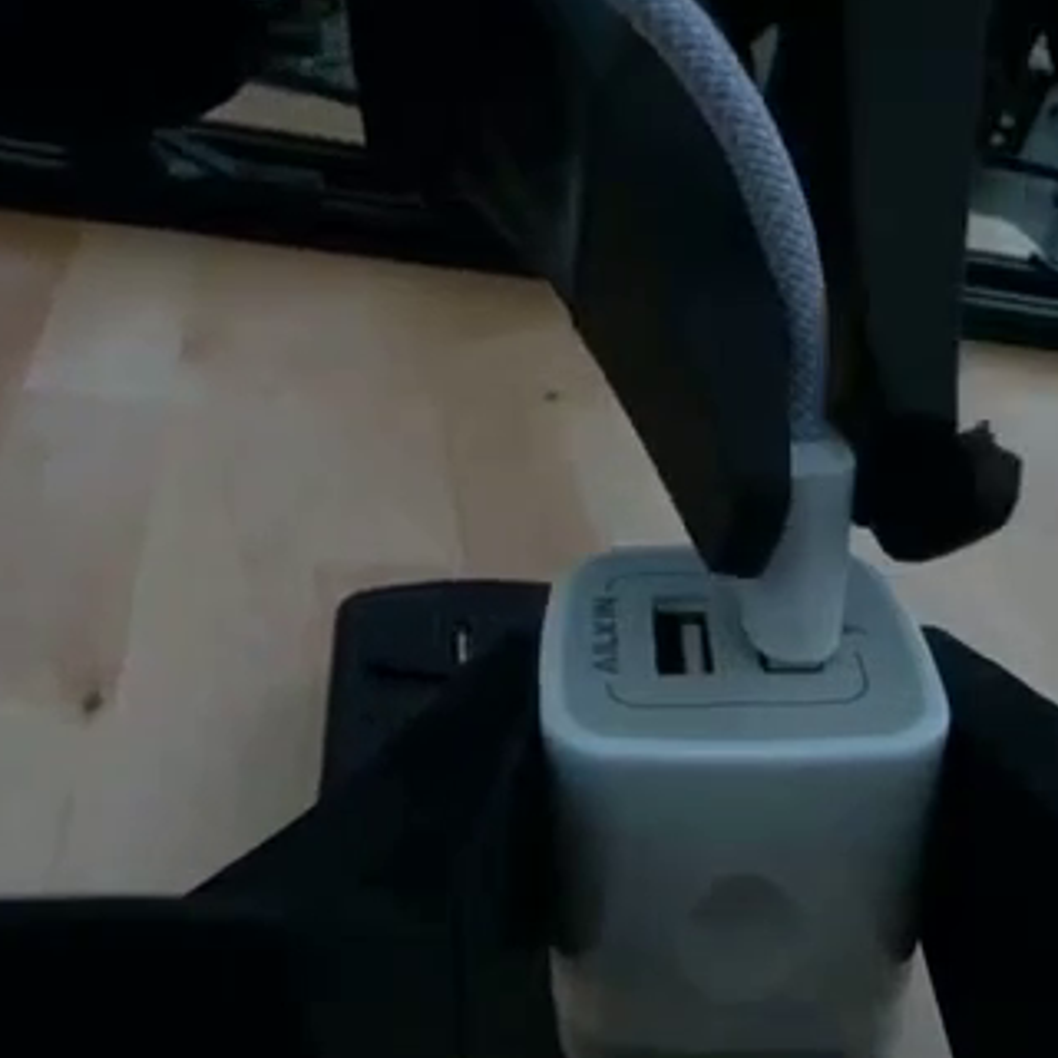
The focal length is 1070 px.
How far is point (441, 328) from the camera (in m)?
0.411
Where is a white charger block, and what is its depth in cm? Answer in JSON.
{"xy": [742, 768], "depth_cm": 7.9}
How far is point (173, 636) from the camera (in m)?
0.262
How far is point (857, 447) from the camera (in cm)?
8.7
